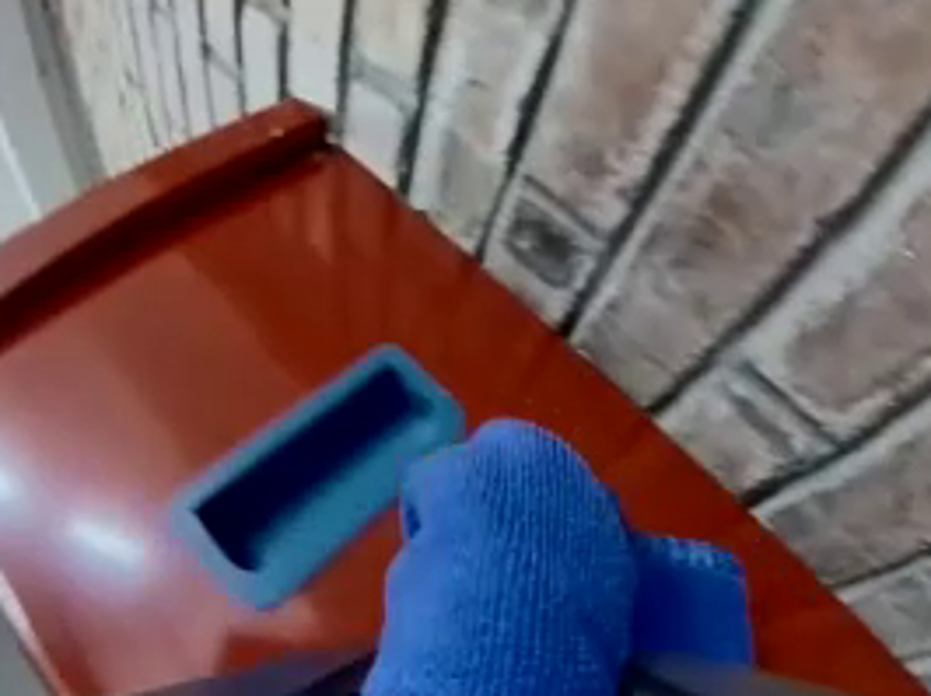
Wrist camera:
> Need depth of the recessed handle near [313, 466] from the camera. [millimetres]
About 136mm.
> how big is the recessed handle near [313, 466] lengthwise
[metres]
About 0.080m.
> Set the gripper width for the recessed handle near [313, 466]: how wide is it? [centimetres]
About 3.6cm.
